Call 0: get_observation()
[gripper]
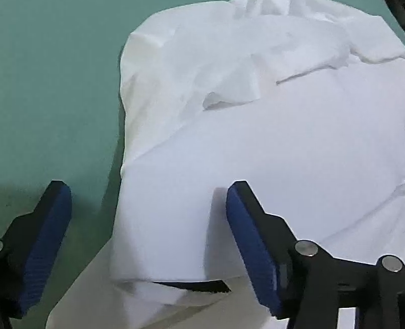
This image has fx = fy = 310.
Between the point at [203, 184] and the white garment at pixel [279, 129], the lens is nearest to the point at [203, 184].
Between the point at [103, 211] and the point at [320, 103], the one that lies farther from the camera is the point at [320, 103].
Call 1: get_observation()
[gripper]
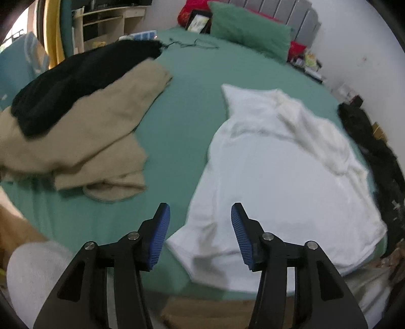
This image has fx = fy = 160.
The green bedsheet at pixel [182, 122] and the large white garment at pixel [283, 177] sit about 19 centimetres from each other.
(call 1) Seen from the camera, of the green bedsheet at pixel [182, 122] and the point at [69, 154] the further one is the green bedsheet at pixel [182, 122].
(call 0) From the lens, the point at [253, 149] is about 15 centimetres away.
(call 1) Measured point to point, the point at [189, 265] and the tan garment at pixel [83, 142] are 17 centimetres apart.
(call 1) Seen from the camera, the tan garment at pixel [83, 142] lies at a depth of 13 centimetres.
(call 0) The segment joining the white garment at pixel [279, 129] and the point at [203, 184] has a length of 5 centimetres.
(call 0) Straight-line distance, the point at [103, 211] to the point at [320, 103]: 13 centimetres.
